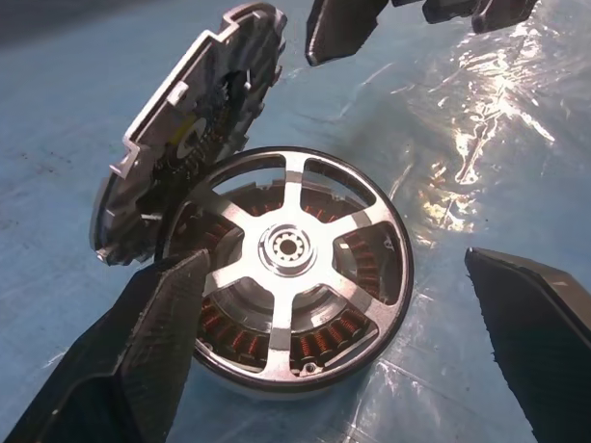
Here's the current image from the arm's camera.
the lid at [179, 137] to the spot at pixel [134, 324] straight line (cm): 5.8
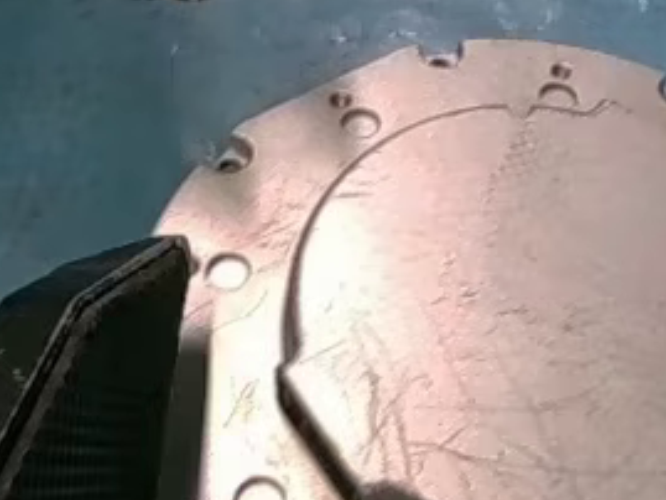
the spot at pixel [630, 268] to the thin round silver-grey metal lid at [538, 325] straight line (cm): 1.2
